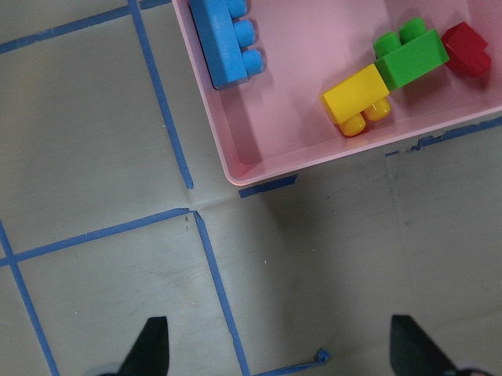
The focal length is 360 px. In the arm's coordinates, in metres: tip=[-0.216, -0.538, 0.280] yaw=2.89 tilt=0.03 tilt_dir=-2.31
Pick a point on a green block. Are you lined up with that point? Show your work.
Green block: pixel (405, 59)
Spot straight below the gripper: (262, 215)
Offset right in the picture: about 0.155 m
Offset up in the picture: about 0.173 m
Picture right, in the arm's axes = (cos(yaw), sin(yaw)) = (cos(2.89), sin(2.89)) = (-0.969, 0.249)
Picture up, in the arm's axes = (-sin(yaw), cos(yaw)) = (-0.249, -0.969)
Move = offset right * picture right + offset up * picture up = 0.155 * (-0.969, 0.249) + 0.173 * (-0.249, -0.969) = (-0.193, -0.129) m
New position = tip + move = (-0.216, -0.538) + (-0.193, -0.129) = (-0.409, -0.667) m
Length of the move = sqrt((-0.193)^2 + (-0.129)^2) = 0.232 m
Lined up (within 0.02 m)? 0.232 >= 0.02, so no
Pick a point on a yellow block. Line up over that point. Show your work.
Yellow block: pixel (363, 89)
Spot straight below the gripper: (262, 215)
Offset right in the picture: about 0.111 m
Offset up in the picture: about 0.142 m
Picture right, in the arm's axes = (cos(yaw), sin(yaw)) = (cos(2.89), sin(2.89)) = (-0.969, 0.249)
Picture up, in the arm's axes = (-sin(yaw), cos(yaw)) = (-0.249, -0.969)
Move = offset right * picture right + offset up * picture up = 0.111 * (-0.969, 0.249) + 0.142 * (-0.249, -0.969) = (-0.143, -0.110) m
New position = tip + move = (-0.216, -0.538) + (-0.143, -0.110) = (-0.359, -0.648) m
Length of the move = sqrt((-0.143)^2 + (-0.110)^2) = 0.180 m
Lined up to begin with (within 0.02 m)? 0.180 >= 0.02, so no
